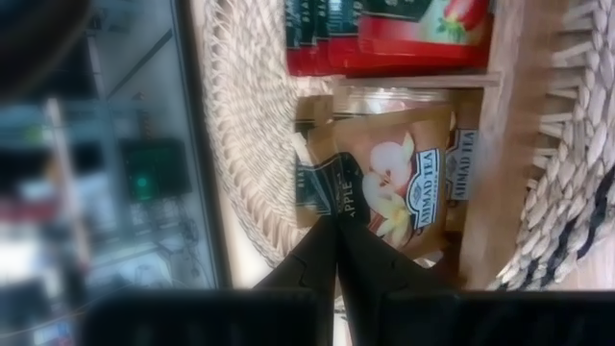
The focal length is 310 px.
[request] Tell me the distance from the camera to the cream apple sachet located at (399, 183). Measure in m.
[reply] 0.12 meters
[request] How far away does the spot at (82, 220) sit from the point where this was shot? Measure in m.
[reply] 2.14 meters
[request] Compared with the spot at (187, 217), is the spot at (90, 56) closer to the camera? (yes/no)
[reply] no
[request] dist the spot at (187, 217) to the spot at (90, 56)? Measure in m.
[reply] 2.24 meters
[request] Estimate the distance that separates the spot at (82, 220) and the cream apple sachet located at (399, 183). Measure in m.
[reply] 2.61 meters
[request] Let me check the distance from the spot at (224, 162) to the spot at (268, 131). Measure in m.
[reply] 0.10 meters
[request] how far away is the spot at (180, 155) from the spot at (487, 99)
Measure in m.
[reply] 2.67 meters
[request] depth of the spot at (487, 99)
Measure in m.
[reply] 0.10 meters
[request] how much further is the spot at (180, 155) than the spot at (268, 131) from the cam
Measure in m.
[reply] 2.24 meters
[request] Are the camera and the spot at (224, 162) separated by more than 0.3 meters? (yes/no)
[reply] yes
